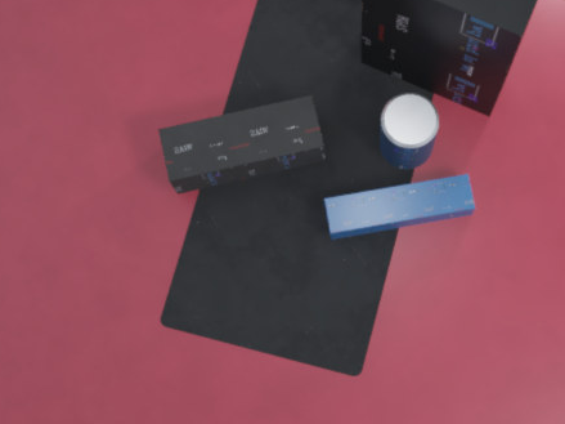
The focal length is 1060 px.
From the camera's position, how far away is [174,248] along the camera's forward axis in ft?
4.702

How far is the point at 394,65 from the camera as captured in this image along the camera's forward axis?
1.422 m

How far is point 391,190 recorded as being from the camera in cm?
138.8

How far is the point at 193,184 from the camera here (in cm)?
142.0

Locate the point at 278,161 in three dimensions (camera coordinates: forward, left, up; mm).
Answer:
(1401, 5, 66)

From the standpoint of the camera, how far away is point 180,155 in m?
1.387

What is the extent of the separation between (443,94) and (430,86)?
2.2 cm

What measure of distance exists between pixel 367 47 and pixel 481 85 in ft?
0.540

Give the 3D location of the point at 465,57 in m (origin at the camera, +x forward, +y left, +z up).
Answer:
(1.288, -0.224, 0.190)

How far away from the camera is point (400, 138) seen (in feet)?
4.367

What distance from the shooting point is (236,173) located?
141.1 centimetres

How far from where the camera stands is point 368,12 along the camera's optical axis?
129.4cm

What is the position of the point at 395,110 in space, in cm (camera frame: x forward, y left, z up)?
(134.0, -14.4, 12.9)

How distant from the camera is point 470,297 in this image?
1.391m
